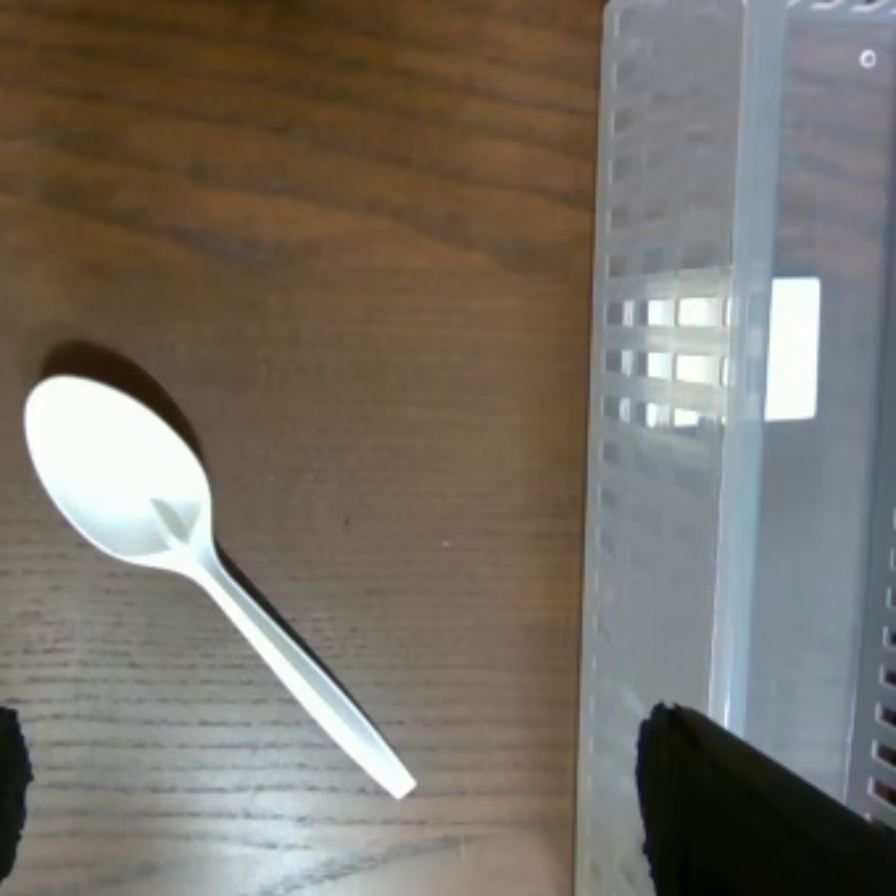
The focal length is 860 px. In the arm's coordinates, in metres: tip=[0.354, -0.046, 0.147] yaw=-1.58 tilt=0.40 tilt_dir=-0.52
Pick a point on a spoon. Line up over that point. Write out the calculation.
Spoon: pixel (164, 544)
Spot straight below the gripper: (211, 509)
Offset right in the image ≈ -0.013 m
Offset up in the image ≈ -0.009 m
Image right, in the arm's axes = (cos(yaw), sin(yaw)) = (cos(-1.58), sin(-1.58)) = (-0.009, -1.000)
Image up, in the arm's axes = (-sin(yaw), cos(yaw)) = (1.000, -0.009)
Move = offset right × image right + offset up × image up = -0.013 × (-0.009, -1.000) + (-0.009) × (1.000, -0.009) = (-0.009, 0.013) m
Goal = tip + move = (0.354, -0.046) + (-0.009, 0.013) = (0.345, -0.033) m
Length of the move = √((-0.009)² + 0.013²) = 0.016 m
Already lined up (within 0.02 m)? 0.016 < 0.02, so yes
